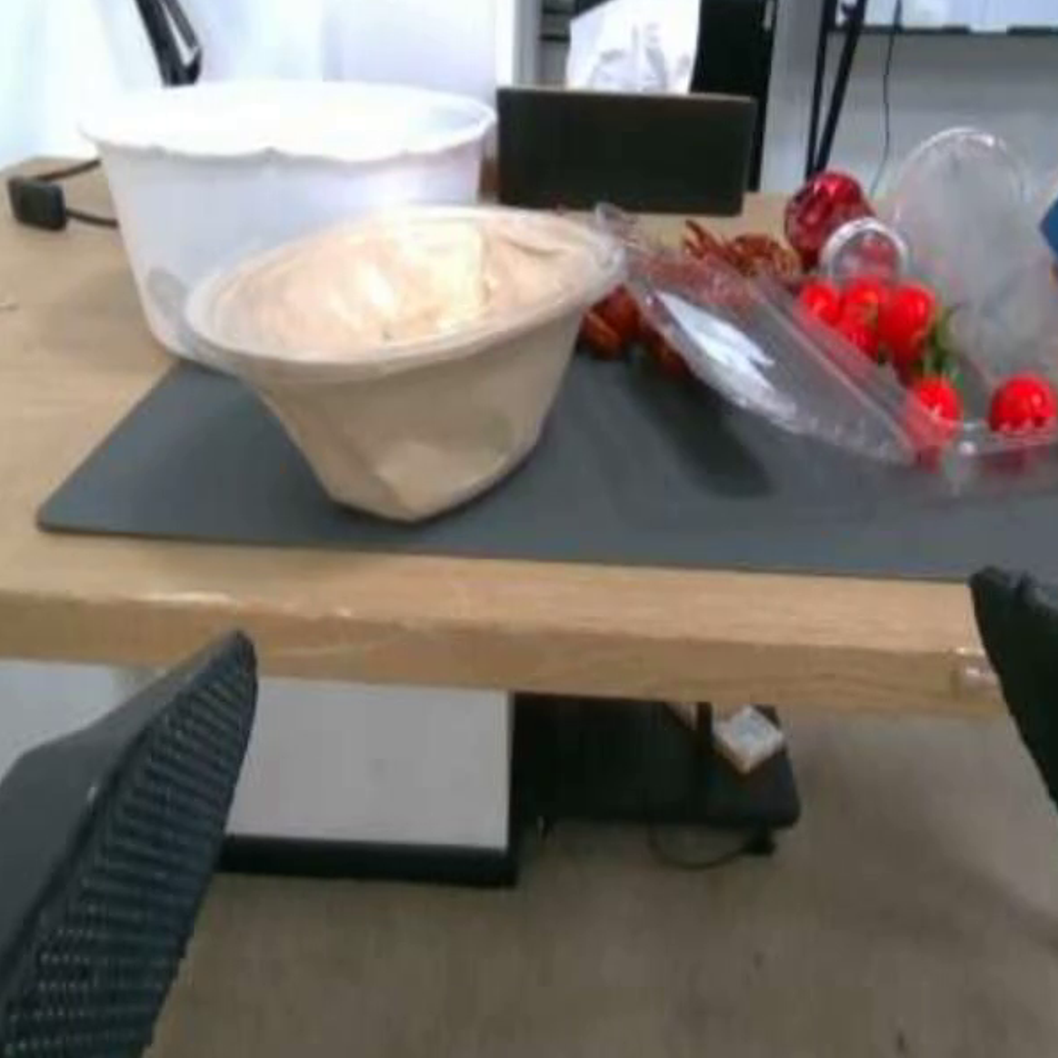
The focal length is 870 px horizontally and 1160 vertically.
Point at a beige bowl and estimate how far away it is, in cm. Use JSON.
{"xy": [431, 289], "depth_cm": 39.4}
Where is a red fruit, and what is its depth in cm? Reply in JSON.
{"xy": [1026, 405], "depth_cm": 37.0}
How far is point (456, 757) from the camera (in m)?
1.092
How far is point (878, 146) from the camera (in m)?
2.686
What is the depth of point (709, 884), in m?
1.178
